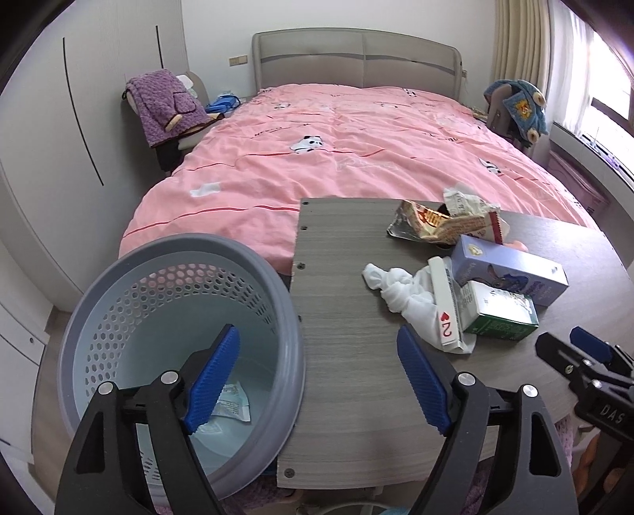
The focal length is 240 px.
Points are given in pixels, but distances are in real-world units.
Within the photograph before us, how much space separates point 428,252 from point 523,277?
11.0cm

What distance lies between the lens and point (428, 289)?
0.639 ft

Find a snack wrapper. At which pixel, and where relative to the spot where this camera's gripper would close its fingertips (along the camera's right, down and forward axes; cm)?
(432, 222), offset (12.0, -8.6, 10.3)

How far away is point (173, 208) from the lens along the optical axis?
0.459 meters

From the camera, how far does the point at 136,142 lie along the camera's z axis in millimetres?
1062

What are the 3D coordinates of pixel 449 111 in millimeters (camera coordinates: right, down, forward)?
(842, -1020, 1153)

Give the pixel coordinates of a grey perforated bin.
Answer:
[119, 300]

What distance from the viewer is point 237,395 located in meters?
0.343

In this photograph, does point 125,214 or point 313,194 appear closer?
point 313,194

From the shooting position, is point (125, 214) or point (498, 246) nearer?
point (498, 246)

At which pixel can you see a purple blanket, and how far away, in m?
(166, 103), 0.870 m

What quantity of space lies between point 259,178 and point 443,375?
0.492 m

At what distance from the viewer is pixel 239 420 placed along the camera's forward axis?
1.051ft

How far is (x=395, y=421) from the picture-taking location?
0.144 metres

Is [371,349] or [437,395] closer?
[437,395]

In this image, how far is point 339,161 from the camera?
1.760ft

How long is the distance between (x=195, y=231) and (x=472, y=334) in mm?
444

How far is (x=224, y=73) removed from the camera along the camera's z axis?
5.231 feet

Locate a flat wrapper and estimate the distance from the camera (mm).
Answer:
[232,404], 329 mm

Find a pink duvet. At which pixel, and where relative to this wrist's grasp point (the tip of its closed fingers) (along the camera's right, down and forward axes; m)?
(337, 130), offset (0.062, -0.483, 0.558)

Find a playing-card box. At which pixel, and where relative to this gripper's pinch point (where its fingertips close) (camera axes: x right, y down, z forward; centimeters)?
(445, 308), offset (10.1, -0.5, 4.1)

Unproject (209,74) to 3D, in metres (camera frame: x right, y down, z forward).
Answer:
(-1.040, -1.870, 1.579)

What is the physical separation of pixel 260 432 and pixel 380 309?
137mm
